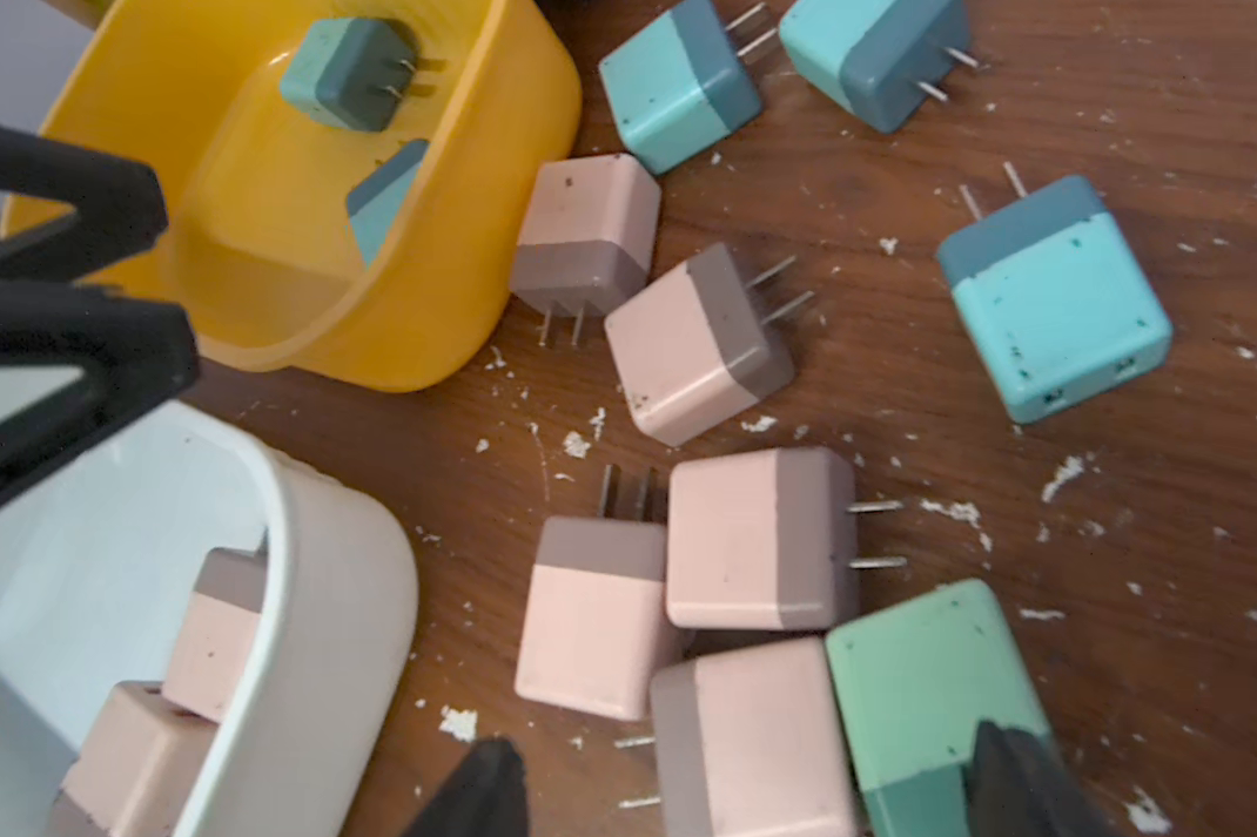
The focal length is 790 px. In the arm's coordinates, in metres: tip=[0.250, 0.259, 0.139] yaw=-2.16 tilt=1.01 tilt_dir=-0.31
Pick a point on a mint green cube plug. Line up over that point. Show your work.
Mint green cube plug: at (923, 696)
Spot straight below the gripper: (895, 785)
Gap right in the picture ≈ 0.008 m
Gap up in the picture ≈ 0.016 m
Picture right, in the arm's axes = (cos(yaw), sin(yaw)) = (cos(-2.16), sin(-2.16)) = (-0.556, -0.831)
Picture up, in the arm's axes = (-sin(yaw), cos(yaw)) = (0.831, -0.556)
Move = gap right × picture right + gap up × picture up = 0.008 × (-0.556, -0.831) + 0.016 × (0.831, -0.556) = (0.009, -0.016) m
Goal = tip + move = (0.250, 0.259) + (0.009, -0.016) = (0.259, 0.243) m
Distance to move = √(0.009² + (-0.016)²) = 0.018 m
Lined up to begin with (within 0.02 m)? 0.018 < 0.02, so yes
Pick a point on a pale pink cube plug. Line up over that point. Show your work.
Pale pink cube plug: at (761, 761)
Spot straight below the gripper: (895, 785)
Gap right in the picture ≈ -0.031 m
Gap up in the picture ≈ 0.005 m
Picture right, in the arm's axes = (cos(yaw), sin(yaw)) = (cos(-2.16), sin(-2.16)) = (-0.556, -0.831)
Picture up, in the arm's axes = (-sin(yaw), cos(yaw)) = (0.831, -0.556)
Move = gap right × picture right + gap up × picture up = -0.031 × (-0.556, -0.831) + 0.005 × (0.831, -0.556) = (0.021, 0.023) m
Goal = tip + move = (0.250, 0.259) + (0.021, 0.023) = (0.271, 0.282) m
Distance to move = √(0.021² + 0.023²) = 0.031 m
Lined up to begin with (within 0.02 m)? 0.031 ≥ 0.02, so no
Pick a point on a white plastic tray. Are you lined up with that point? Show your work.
White plastic tray: at (342, 589)
Spot straight below the gripper: (895, 785)
Gap right in the picture ≈ -0.153 m
Gap up in the picture ≈ 0.045 m
Picture right, in the arm's axes = (cos(yaw), sin(yaw)) = (cos(-2.16), sin(-2.16)) = (-0.556, -0.831)
Picture up, in the arm's axes = (-sin(yaw), cos(yaw)) = (0.831, -0.556)
Move = gap right × picture right + gap up × picture up = -0.153 × (-0.556, -0.831) + 0.045 × (0.831, -0.556) = (0.122, 0.102) m
Goal = tip + move = (0.250, 0.259) + (0.122, 0.102) = (0.372, 0.361) m
Distance to move = √(0.122² + 0.102²) = 0.159 m
Lined up (within 0.02 m)? 0.159 ≥ 0.02, so no
